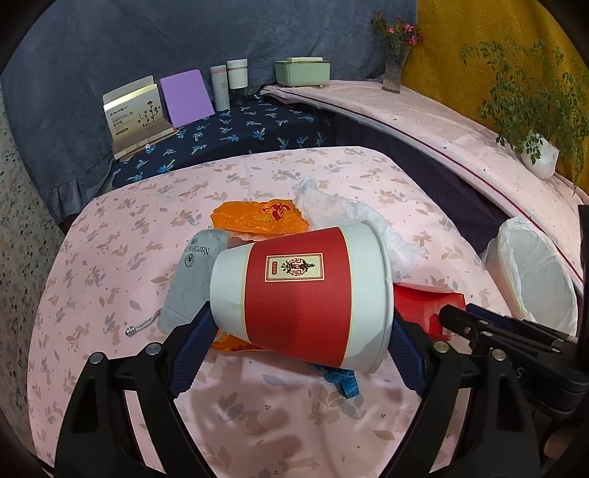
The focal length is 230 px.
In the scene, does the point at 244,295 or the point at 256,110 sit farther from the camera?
the point at 256,110

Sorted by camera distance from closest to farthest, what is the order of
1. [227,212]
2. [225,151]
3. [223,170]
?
[227,212] → [223,170] → [225,151]

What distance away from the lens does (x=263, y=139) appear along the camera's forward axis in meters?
0.589

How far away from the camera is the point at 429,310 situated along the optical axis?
159 millimetres

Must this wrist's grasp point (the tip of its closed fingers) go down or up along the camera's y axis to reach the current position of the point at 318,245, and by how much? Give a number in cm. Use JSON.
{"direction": "up", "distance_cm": 3.2}

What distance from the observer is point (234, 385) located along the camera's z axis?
0.152 meters

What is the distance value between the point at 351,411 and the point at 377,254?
132mm

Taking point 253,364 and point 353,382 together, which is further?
point 253,364

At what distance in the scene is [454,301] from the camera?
16.2 cm

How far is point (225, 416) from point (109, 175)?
34.18 inches

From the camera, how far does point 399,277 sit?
220 mm

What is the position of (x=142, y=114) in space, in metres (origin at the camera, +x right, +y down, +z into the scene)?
(-0.534, -0.434, 0.569)

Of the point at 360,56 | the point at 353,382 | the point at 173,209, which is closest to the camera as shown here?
the point at 353,382

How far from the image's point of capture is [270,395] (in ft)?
0.485

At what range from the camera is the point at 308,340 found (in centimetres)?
9.8

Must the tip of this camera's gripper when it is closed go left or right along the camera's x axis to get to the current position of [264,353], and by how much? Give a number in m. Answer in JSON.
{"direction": "left", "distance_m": 0.026}

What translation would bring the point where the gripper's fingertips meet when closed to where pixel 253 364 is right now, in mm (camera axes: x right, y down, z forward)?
(-34, 70, 35)

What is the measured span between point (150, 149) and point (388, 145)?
0.727 metres

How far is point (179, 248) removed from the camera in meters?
0.245

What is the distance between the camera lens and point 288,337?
0.100 meters

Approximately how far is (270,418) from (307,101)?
0.789 metres

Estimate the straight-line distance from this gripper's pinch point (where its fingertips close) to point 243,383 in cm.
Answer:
9.6

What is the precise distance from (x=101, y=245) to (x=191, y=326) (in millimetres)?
306

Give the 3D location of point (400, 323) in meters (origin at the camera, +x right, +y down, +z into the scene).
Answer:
(0.047, 0.038, 0.088)

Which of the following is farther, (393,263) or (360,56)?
(360,56)

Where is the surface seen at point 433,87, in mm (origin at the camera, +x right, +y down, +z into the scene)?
(703, -767, 793)

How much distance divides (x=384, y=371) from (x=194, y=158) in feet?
1.813
